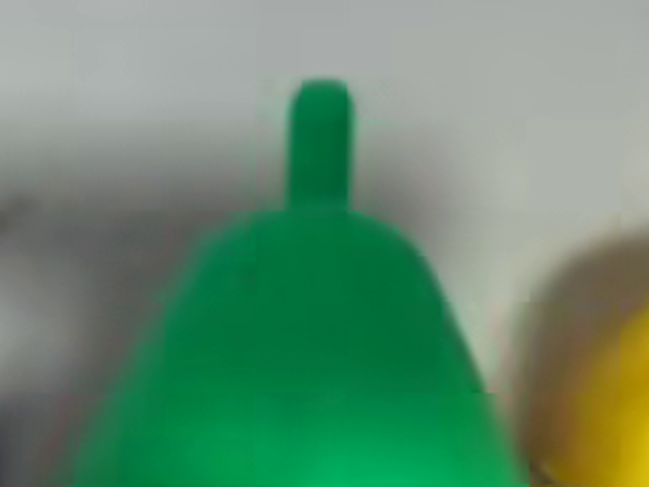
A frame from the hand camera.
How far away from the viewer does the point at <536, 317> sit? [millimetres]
359 mm.
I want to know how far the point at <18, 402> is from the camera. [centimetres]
33.0 cm.
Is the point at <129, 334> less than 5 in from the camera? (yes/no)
No.
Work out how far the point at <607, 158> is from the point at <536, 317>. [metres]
0.062 m.
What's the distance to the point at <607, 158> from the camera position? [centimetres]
37.3 cm.
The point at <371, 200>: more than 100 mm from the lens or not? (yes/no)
Yes.
